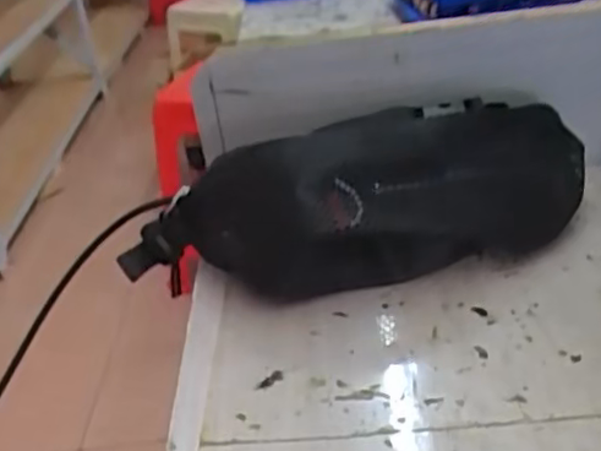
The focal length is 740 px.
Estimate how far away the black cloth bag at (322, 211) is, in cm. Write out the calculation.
Edges: (117, 260), (585, 150)
Actual size ≈ 32.2 cm
Apparent size = √((585 − 117)² + (260 − 150)²) = 481 px
Depth = focal length × actual size / apparent size = 740 × 32.2 / 481 = 49.5 cm
